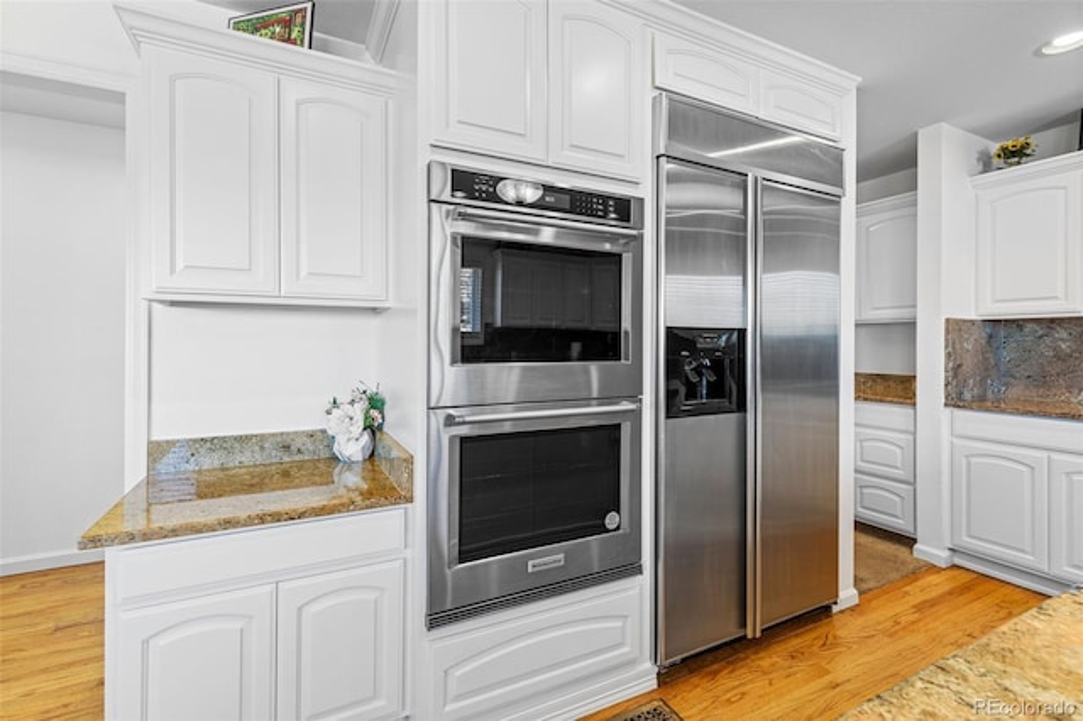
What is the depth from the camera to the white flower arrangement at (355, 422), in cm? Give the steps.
Edge pixels: (359, 382), (359, 463)
Actual size parallel to the image plane ≈ 32.4 cm
Size in pixels = 463 − 382 = 81 px
Focal length ≈ 530 px
Distance from the camera = focal length × actual size / size in pixels = 530 × 32.4 / 81 = 212.0 cm
